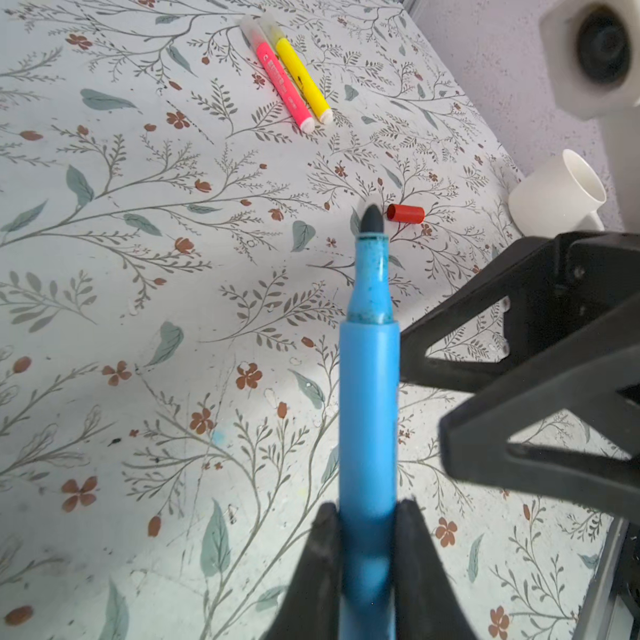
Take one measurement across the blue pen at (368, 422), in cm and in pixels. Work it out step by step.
Physical size ≈ 1.4 cm
Edges: (338, 422), (396, 423)
Size in the image = √((396 − 338)² + (423 − 422)²) = 58 px
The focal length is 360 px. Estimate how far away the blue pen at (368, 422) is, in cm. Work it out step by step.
Distance = focal length × physical size / size in the image = 360 × 1.4 / 58 = 8.7 cm
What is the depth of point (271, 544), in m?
0.196
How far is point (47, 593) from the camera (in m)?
0.148
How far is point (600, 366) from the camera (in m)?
0.081
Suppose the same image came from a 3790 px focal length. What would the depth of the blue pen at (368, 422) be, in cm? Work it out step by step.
Distance = focal length × physical size / size in the image = 3790 × 1.4 / 58 = 91.5 cm
